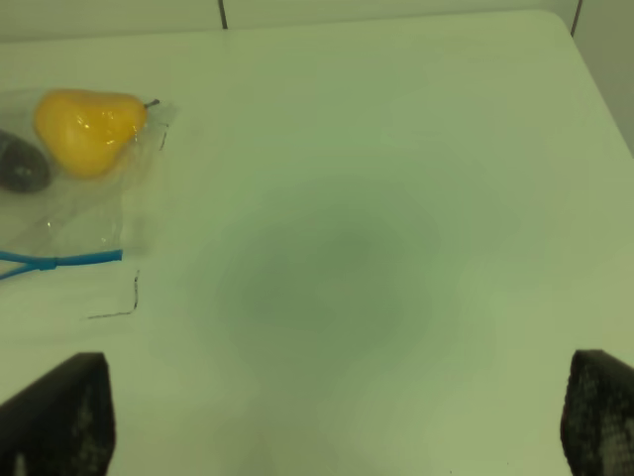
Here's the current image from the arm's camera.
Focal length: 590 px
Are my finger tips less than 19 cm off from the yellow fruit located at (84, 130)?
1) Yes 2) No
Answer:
2
